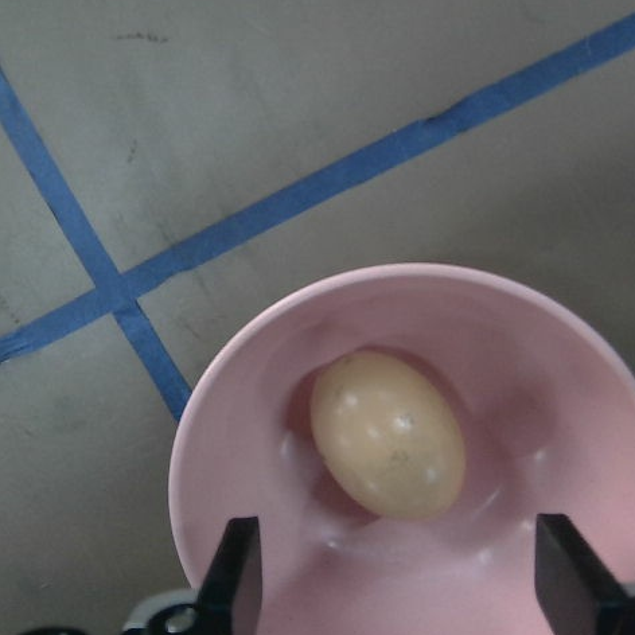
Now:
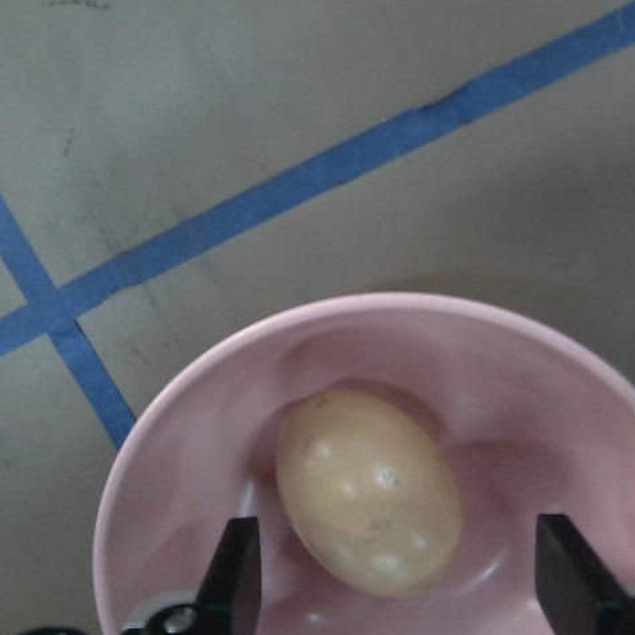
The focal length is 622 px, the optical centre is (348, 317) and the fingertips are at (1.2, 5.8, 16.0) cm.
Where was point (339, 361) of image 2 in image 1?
[362, 327]
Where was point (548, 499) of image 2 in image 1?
[537, 445]
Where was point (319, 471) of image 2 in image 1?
[348, 416]
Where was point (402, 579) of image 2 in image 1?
[417, 503]
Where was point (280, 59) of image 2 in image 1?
[309, 81]
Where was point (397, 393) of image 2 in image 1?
[411, 356]
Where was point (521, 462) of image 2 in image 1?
[515, 413]
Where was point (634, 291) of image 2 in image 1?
[607, 267]
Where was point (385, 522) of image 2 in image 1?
[403, 454]
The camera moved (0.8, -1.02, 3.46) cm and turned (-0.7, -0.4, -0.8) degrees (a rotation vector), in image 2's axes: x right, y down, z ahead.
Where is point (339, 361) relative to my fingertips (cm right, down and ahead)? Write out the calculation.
Same point in image 1: (362, 327)
Lens distortion: small
With the camera's turn undone = (362, 327) rotated by (0.7, 0.4, 0.8) degrees = (366, 320)
Parallax in y = 320 − 361 = -41 px
Pixels from centre = 320 − 317 = 3 px
Depth = (focal length × move down − pixels from centre × move ahead) ÷ parallax = (622 × (-1.02) − 3 × 3.46) ÷ (-41) = (-634.44 − 10.38) ÷ (-41) = -644.82 ÷ (-41) = 15.7 cm
Right of the camera = (x − centre x) × depth ÷ focal length = (339 − 348) × 15.7 ÷ 622 = -0.2 cm
Down from the camera = (y − centre y) × depth ÷ focal length = (361 − 317) × 15.7 ÷ 622 = 1.1 cm
Offset = (right, down, depth) − fingertips = (-0.2, 1.1, 15.7) − (1.2, 5.8, 16.0) = (-1.4, -4.7, -0.3) cm
Is that point where the fingertips would close? no
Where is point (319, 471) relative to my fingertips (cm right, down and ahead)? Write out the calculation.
Same point in image 1: (348, 416)
Lens distortion: small
With the camera's turn undone = (348, 416) rotated by (0.7, 0.4, 0.8) degrees = (351, 408)
Parallax in y = 408 − 471 = -63 px
Pixels from centre = 408 − 317 = 91 px
Depth = (focal length × move down − pixels from centre × move ahead) ÷ parallax = (622 × (-1.02) − 91 × 3.46) ÷ (-63) = (-634.44 − 314.86) ÷ (-63) = -949.3 ÷ (-63) = 15.1 cm
Right of the camera = (x − centre x) × depth ÷ focal length = (319 − 348) × 15.1 ÷ 622 = -0.7 cm
Down from the camera = (y − centre y) × depth ÷ focal length = (471 − 317) × 15.1 ÷ 622 = 3.7 cm
Offset = (right, down, depth) − fingertips = (-0.7, 3.7, 15.1) − (1.2, 5.8, 16.0) = (-1.9, -2.1, -0.9) cm
Is that point where the fingertips would close? no
